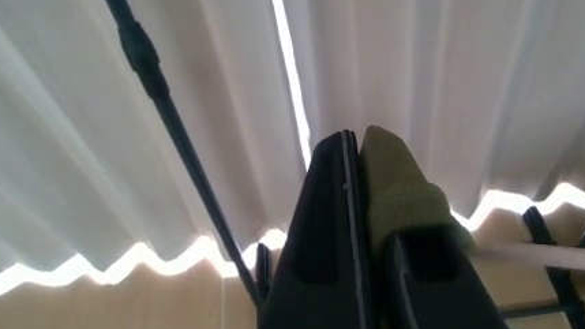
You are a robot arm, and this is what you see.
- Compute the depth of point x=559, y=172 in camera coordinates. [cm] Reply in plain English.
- Approximately 99.8 cm.
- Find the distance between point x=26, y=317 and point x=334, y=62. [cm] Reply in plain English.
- roughly 112.9 cm
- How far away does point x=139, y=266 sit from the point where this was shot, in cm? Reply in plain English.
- It's 131.0 cm away.
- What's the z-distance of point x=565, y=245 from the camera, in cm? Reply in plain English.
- 111.0 cm or so.
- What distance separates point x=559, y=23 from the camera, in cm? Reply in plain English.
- 68.9 cm.
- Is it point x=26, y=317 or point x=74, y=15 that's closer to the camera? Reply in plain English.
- The nearer one is point x=74, y=15.
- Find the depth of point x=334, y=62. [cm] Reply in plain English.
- Somewhere near 76.9 cm.
